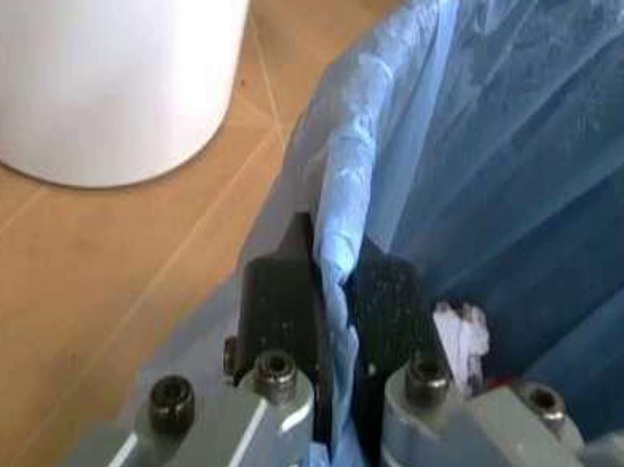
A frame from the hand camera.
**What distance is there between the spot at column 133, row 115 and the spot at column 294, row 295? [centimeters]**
~43.3 centimeters

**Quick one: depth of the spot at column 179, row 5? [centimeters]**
Roughly 44.8 centimeters.

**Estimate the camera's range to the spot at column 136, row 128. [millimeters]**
Close to 504 millimeters.

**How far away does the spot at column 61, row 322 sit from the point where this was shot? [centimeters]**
The depth is 46.1 centimeters.

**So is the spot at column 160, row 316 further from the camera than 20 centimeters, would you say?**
Yes

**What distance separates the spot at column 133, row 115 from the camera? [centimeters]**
Roughly 49.3 centimeters from the viewpoint.

